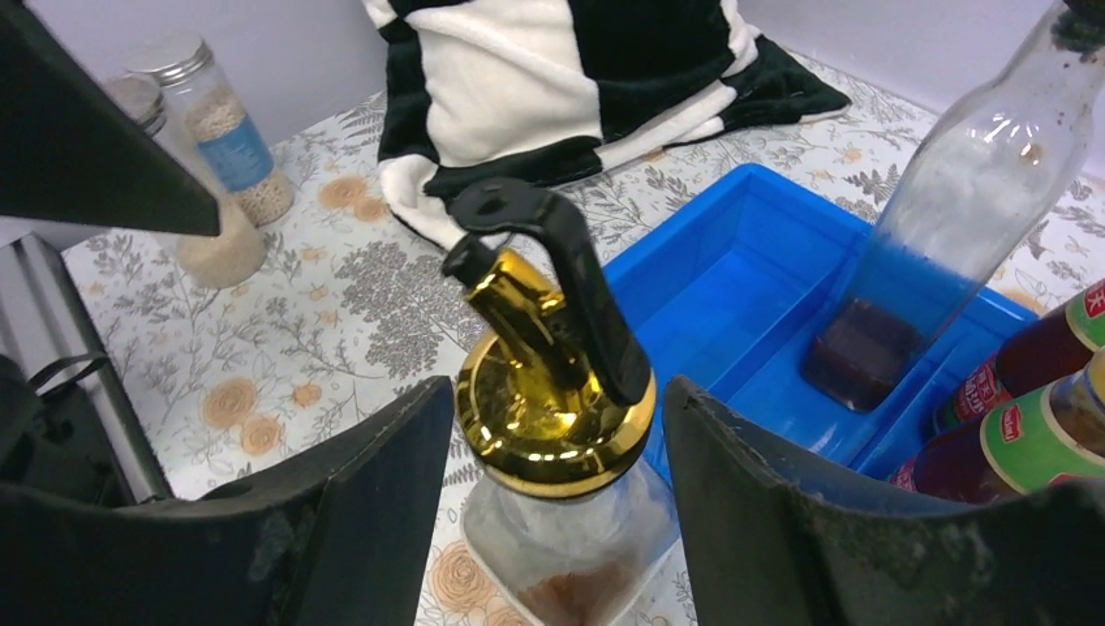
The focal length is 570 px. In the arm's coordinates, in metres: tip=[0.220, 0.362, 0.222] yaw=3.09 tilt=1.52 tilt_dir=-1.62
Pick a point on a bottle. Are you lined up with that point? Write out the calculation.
Bottle: at (1000, 157)
Spot straight below the gripper: (582, 575)
Gap right in the picture ≈ 0.170 m
Gap up in the picture ≈ 0.103 m
Picture right, in the arm's axes = (cos(yaw), sin(yaw)) = (cos(3.09), sin(3.09)) = (-0.999, 0.052)
Picture up, in the arm's axes = (-sin(yaw), cos(yaw)) = (-0.052, -0.999)
Move = gap right * picture right + gap up * picture up = 0.170 * (-0.999, 0.052) + 0.103 * (-0.052, -0.999) = (-0.175, -0.094) m
Target = tip + move = (0.220, 0.362) + (-0.175, -0.094) = (0.045, 0.268) m
Length of the move = sqrt((-0.175)^2 + (-0.094)^2) = 0.199 m
Lined up (within 0.02 m)? 0.199 >= 0.02, so no
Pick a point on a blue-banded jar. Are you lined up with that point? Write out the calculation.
Blue-banded jar: at (173, 58)
Spot straight below the gripper: (582, 575)
Gap right in the picture ≈ -0.275 m
Gap up in the picture ≈ 0.310 m
Picture right, in the arm's axes = (cos(yaw), sin(yaw)) = (cos(3.09), sin(3.09)) = (-0.999, 0.052)
Picture up, in the arm's axes = (-sin(yaw), cos(yaw)) = (-0.052, -0.999)
Move = gap right * picture right + gap up * picture up = -0.275 * (-0.999, 0.052) + 0.310 * (-0.052, -0.999) = (0.259, -0.324) m
Target = tip + move = (0.220, 0.362) + (0.259, -0.324) = (0.479, 0.038) m
Length of the move = sqrt(0.259^2 + (-0.324)^2) = 0.415 m
Lined up (within 0.02 m)? 0.415 >= 0.02, so no
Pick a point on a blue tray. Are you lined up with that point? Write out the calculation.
Blue tray: at (726, 283)
Spot straight below the gripper: (582, 575)
Gap right in the picture ≈ 0.116 m
Gap up in the picture ≈ 0.205 m
Picture right, in the arm's axes = (cos(yaw), sin(yaw)) = (cos(3.09), sin(3.09)) = (-0.999, 0.052)
Picture up, in the arm's axes = (-sin(yaw), cos(yaw)) = (-0.052, -0.999)
Move = gap right * picture right + gap up * picture up = 0.116 * (-0.999, 0.052) + 0.205 * (-0.052, -0.999) = (-0.127, -0.199) m
Target = tip + move = (0.220, 0.362) + (-0.127, -0.199) = (0.093, 0.163) m
Length of the move = sqrt((-0.127)^2 + (-0.199)^2) = 0.236 m
Lined up (within 0.02 m)? 0.236 >= 0.02, so no
